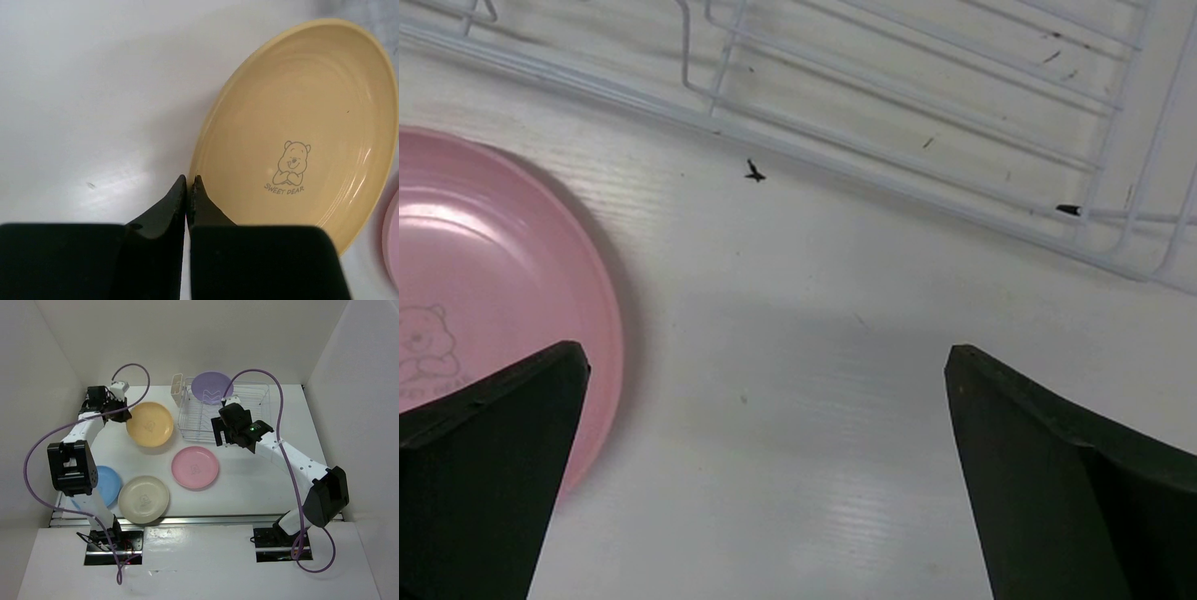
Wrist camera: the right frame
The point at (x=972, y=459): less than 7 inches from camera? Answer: yes
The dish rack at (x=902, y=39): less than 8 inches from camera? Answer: no
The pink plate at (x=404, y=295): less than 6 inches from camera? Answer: no
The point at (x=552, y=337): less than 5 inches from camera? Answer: no
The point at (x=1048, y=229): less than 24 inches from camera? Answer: yes
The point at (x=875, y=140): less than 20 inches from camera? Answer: yes
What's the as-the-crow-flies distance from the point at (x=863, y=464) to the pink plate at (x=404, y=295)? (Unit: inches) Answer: 9.5 inches
